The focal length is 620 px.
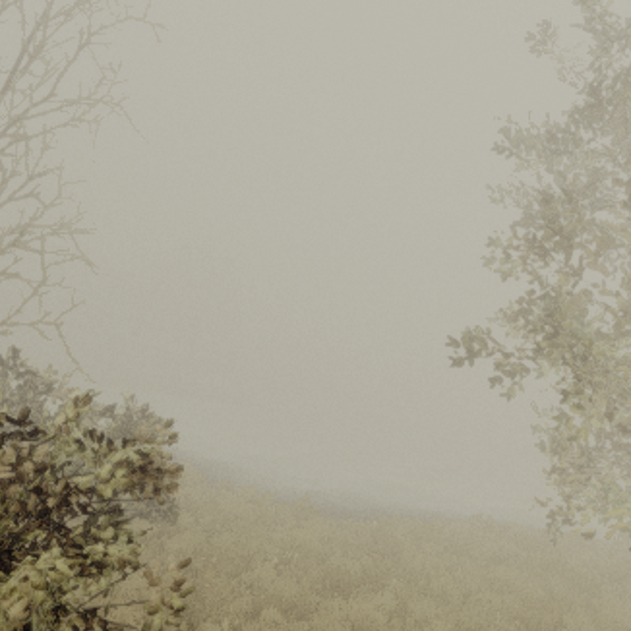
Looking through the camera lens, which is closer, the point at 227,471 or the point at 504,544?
the point at 504,544

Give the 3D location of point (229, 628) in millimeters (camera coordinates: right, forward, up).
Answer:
(-1011, 8667, -3934)

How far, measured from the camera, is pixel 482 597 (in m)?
10.6

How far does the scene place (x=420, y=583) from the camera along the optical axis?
36.4ft

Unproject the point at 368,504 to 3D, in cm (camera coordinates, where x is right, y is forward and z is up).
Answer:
(185, 2043, -588)

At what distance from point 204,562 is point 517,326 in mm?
6121

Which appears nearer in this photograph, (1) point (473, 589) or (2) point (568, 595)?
(1) point (473, 589)

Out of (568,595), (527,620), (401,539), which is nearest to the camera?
(527,620)

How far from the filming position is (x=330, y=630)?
793 centimetres

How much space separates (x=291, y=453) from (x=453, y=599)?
22.0 meters

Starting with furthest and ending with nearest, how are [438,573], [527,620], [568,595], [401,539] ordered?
1. [401,539]
2. [568,595]
3. [438,573]
4. [527,620]

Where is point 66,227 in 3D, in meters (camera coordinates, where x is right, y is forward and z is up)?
(-4.32, 11.59, 1.64)

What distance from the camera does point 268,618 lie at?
8627mm

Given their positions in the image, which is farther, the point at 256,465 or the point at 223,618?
the point at 256,465

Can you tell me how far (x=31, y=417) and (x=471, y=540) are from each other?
954 cm

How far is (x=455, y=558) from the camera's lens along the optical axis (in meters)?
13.3

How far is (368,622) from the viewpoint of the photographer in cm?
860

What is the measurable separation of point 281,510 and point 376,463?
1971 cm

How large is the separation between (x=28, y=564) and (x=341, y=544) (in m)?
9.32

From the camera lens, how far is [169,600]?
17.5ft
